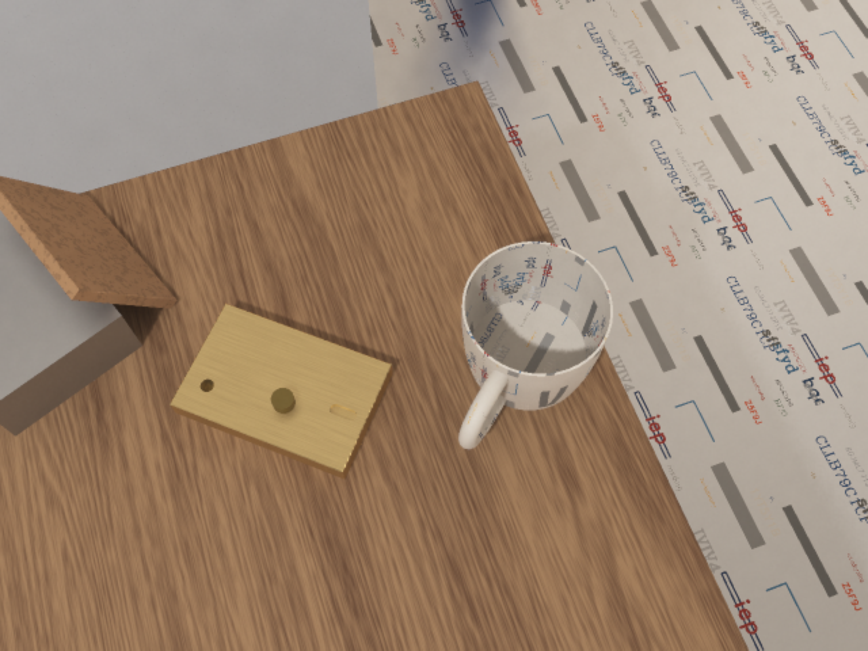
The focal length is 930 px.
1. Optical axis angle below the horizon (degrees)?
64
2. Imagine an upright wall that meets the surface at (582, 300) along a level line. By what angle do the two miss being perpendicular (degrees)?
85
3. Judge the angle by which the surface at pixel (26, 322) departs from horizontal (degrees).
0
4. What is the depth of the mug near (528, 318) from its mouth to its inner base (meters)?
0.059
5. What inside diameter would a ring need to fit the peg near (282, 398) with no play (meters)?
0.013
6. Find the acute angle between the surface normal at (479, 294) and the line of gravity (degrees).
86
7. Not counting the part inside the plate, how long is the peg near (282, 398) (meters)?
0.007
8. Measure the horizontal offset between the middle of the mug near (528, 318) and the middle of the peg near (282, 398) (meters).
0.142
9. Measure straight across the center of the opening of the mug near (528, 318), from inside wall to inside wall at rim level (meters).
0.076
